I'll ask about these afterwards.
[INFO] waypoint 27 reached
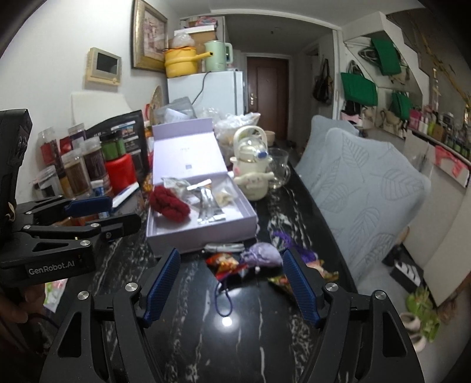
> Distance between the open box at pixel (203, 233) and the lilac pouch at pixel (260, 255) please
About 118 millimetres, straight-line.
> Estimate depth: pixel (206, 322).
Around 229 millimetres.
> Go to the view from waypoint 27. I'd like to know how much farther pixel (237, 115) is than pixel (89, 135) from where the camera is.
Close to 697 millimetres.
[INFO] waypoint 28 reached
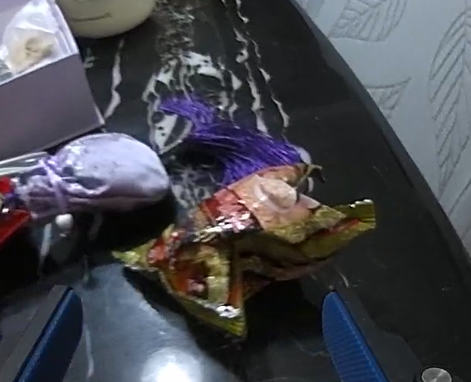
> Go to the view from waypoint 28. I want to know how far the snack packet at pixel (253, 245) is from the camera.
I'd estimate 146 millimetres.
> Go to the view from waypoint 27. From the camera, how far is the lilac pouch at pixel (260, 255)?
The camera is 293 millimetres from the lilac pouch at pixel (260, 255).
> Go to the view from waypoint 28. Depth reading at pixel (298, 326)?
Its depth is about 174 millimetres.
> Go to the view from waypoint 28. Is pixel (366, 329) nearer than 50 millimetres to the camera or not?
no
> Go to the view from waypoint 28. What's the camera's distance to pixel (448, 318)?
That's 169 millimetres.
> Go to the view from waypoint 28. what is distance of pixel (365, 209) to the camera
About 148 millimetres.
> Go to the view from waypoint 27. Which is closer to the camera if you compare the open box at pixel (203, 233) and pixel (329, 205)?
The open box at pixel (203, 233) is in front.
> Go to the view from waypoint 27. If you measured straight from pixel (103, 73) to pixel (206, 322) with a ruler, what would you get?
Roughly 877 millimetres.
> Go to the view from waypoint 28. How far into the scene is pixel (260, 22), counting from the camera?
It's 370 millimetres away.
